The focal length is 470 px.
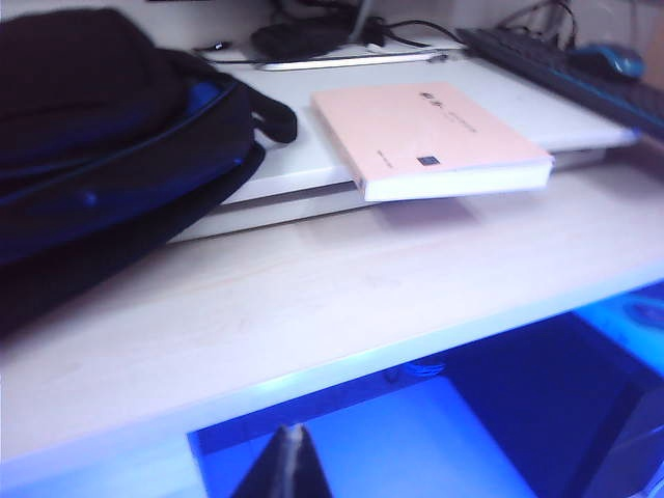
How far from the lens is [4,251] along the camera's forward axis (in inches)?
10.03

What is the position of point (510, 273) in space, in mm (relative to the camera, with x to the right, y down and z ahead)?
(136, 18, 377)

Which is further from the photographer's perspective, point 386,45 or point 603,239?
point 386,45

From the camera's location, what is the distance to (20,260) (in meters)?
0.270

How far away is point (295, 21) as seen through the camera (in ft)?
2.275

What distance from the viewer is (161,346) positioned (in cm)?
30.4

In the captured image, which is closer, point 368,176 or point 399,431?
point 368,176

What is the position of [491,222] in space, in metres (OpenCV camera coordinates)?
(0.139, -0.026, 0.435)

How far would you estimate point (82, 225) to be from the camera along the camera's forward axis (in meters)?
0.271

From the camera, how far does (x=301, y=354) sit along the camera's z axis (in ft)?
0.995

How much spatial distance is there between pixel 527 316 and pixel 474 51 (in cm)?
48.8

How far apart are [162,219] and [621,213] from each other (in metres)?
0.416

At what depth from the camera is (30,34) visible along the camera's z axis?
384 millimetres

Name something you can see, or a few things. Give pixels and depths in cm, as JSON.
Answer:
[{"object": "backpack", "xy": [104, 125], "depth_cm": 27.8}, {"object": "book", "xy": [426, 137], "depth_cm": 40.6}]

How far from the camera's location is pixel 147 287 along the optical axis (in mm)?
349

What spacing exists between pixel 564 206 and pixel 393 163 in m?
0.205

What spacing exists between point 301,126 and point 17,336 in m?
0.287

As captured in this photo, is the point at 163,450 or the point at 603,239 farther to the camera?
the point at 603,239
